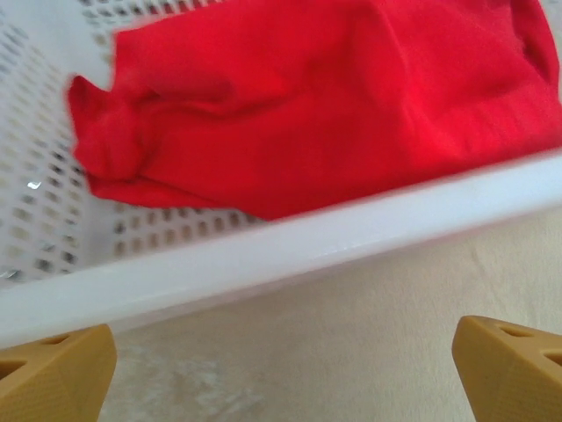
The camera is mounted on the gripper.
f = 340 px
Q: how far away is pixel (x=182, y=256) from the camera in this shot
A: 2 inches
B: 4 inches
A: B
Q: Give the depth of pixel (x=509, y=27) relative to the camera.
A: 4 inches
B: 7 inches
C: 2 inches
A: B
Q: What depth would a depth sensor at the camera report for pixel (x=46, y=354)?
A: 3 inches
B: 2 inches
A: A
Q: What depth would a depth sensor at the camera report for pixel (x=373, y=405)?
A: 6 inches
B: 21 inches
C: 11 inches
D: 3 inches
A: A
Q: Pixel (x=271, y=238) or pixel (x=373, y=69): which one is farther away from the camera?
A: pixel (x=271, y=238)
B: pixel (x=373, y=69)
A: B
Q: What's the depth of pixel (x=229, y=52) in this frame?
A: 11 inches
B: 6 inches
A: B
